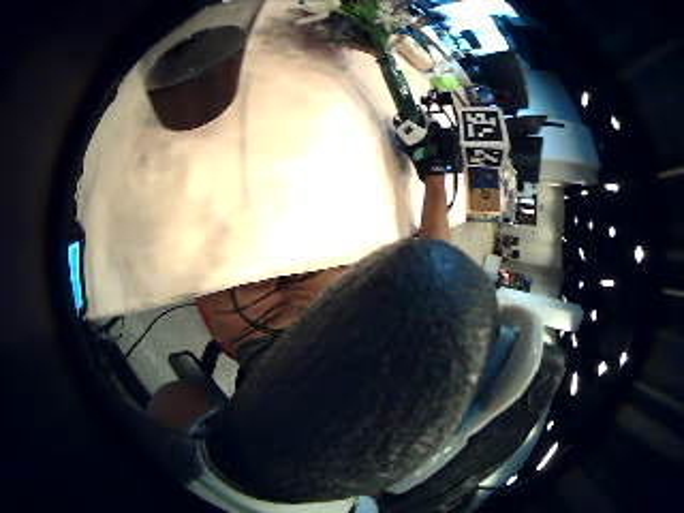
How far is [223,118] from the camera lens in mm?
141
